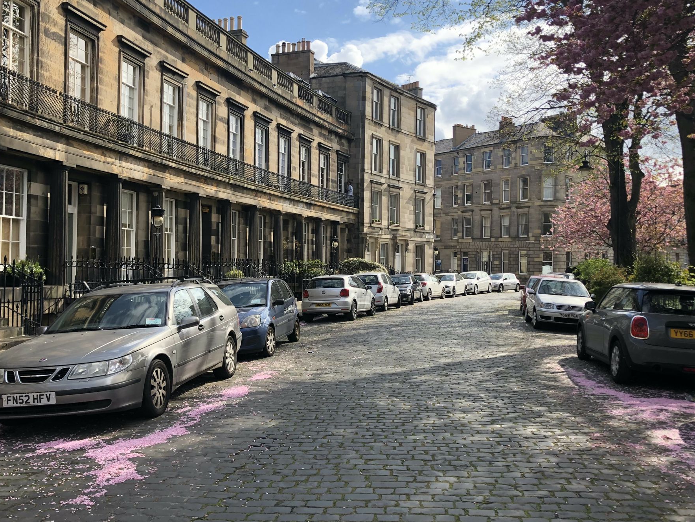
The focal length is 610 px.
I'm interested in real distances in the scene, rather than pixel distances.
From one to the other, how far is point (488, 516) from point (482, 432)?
2.24 meters

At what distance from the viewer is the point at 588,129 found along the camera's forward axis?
16893mm

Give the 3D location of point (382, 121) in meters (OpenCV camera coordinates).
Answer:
(2.60, -10.40, 45.80)

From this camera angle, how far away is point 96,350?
6708 millimetres

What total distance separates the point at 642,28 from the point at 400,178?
1539 inches

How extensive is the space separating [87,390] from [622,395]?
6915 millimetres

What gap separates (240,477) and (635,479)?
10.6 feet

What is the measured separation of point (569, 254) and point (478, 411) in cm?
6278

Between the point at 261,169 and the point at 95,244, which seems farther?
the point at 261,169

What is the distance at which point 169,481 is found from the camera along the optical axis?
16.1 ft

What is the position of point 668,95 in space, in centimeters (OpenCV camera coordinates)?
(619, -319, 1172)

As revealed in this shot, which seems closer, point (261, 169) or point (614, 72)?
point (614, 72)

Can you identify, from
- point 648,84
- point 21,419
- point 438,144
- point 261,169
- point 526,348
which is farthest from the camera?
point 438,144

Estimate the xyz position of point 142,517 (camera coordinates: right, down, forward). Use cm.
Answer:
(-139, 173, 419)

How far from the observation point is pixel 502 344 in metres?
14.4

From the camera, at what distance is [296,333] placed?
15147mm

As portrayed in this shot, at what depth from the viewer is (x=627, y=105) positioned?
53.3ft

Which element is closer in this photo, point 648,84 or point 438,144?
point 648,84

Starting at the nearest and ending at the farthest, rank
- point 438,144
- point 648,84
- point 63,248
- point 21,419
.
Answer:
point 21,419
point 648,84
point 63,248
point 438,144

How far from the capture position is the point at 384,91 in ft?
151

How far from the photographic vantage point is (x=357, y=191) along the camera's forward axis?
43.7 m

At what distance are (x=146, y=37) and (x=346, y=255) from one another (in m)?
23.4

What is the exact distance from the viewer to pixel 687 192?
15.1 m
